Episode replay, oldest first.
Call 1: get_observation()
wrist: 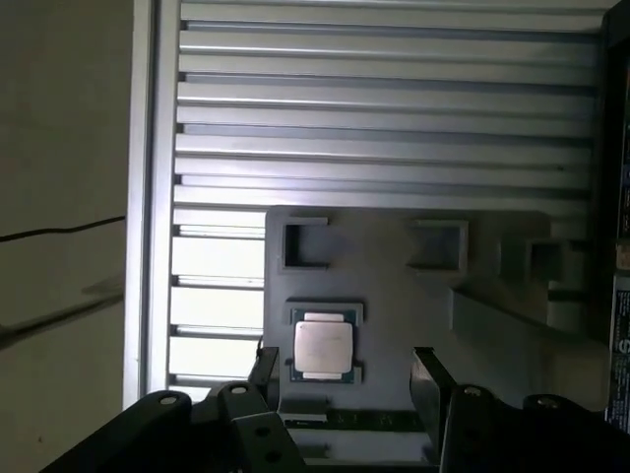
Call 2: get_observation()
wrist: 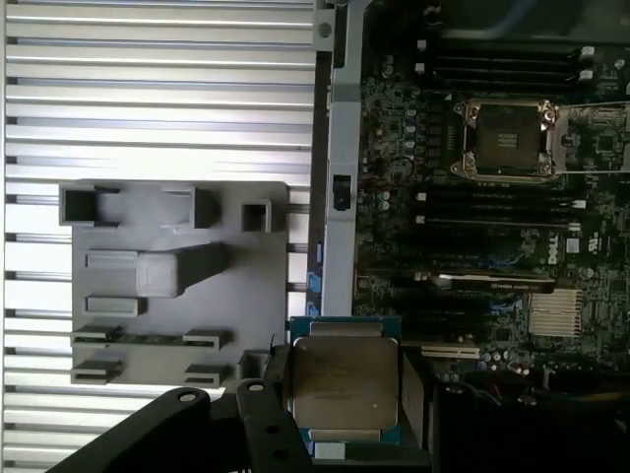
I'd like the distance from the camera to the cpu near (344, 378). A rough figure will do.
roughly 157 mm
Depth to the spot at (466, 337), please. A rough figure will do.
roughly 369 mm
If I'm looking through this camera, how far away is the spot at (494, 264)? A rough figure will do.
roughly 362 mm
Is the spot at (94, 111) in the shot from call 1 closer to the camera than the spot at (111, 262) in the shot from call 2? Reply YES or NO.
NO
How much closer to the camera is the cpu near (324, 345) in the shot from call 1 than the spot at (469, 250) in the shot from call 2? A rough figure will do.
82 mm
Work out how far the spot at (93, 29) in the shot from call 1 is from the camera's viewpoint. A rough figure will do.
roughly 1128 mm
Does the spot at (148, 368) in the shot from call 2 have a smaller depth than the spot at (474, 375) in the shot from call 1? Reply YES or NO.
NO
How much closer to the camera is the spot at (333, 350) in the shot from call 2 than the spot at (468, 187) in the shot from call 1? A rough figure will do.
142 mm
